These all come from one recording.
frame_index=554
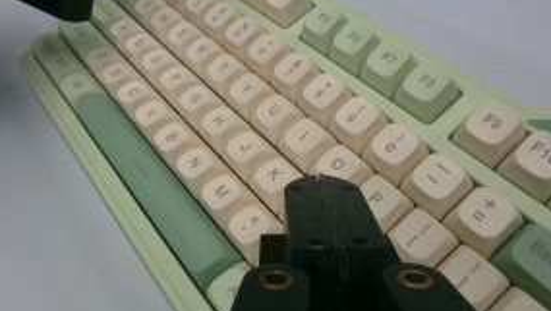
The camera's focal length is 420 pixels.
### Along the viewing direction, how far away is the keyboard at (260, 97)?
approx. 7.1 inches

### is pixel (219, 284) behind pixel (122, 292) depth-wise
nope

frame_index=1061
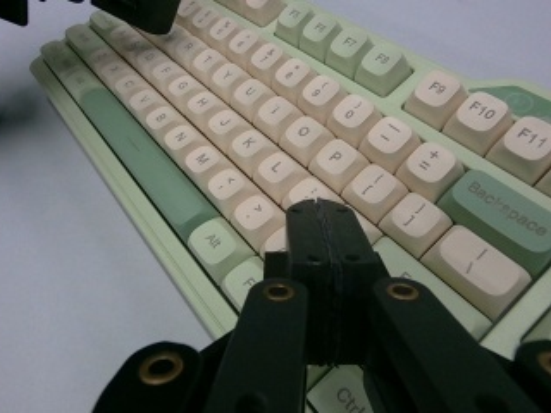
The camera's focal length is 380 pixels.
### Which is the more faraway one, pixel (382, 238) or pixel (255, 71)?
pixel (255, 71)

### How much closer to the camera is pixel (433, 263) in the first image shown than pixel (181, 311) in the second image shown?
1.1 inches

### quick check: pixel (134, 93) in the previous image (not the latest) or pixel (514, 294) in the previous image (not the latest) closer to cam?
pixel (514, 294) in the previous image (not the latest)

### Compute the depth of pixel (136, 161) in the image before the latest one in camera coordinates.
approx. 6.9 inches

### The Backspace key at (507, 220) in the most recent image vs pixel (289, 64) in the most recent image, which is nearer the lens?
the Backspace key at (507, 220) in the most recent image

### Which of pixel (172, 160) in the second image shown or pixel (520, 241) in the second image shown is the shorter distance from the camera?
pixel (520, 241) in the second image shown

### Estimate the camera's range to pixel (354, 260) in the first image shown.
approx. 2.9 inches

